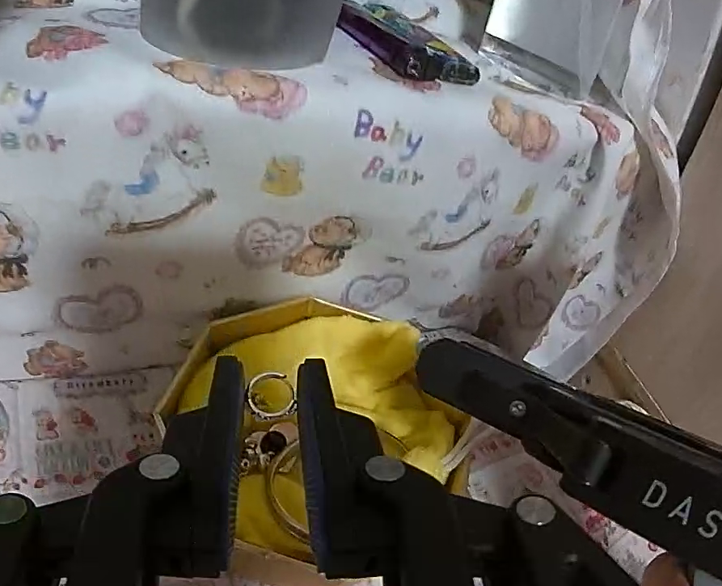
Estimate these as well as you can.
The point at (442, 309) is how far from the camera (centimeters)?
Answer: 27.9
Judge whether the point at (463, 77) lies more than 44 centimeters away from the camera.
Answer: No.
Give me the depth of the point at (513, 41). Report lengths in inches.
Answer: 9.6
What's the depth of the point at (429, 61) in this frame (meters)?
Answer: 0.186
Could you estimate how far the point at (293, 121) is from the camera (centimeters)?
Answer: 15.2
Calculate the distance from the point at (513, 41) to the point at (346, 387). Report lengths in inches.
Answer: 8.0
